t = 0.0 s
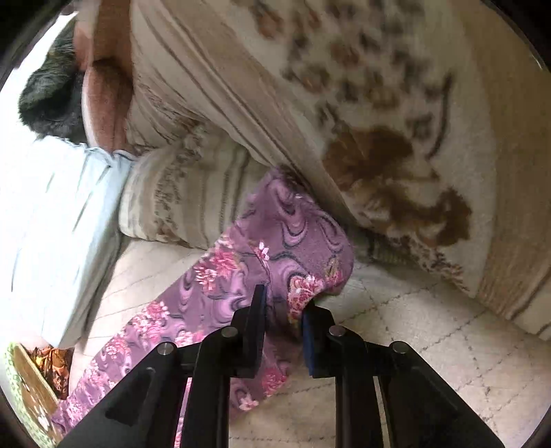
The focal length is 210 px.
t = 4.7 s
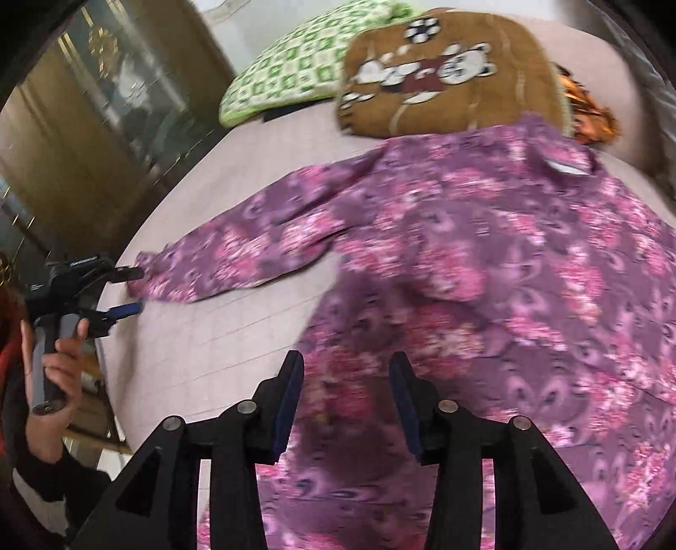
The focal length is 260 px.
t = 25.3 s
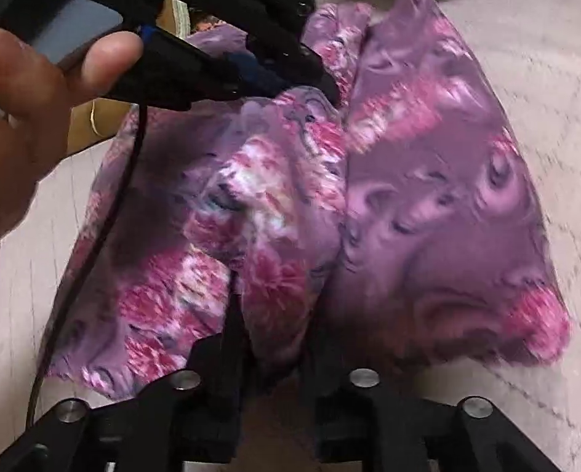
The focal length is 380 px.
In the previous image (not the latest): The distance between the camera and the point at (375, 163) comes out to 263 millimetres.
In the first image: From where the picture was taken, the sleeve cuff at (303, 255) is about 106 millimetres away.
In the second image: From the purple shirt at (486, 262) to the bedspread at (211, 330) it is 249 millimetres.
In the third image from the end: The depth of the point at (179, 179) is 192 millimetres.
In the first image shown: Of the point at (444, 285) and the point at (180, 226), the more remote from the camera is the point at (180, 226).
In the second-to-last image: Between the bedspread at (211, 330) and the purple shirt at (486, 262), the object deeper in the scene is the bedspread.
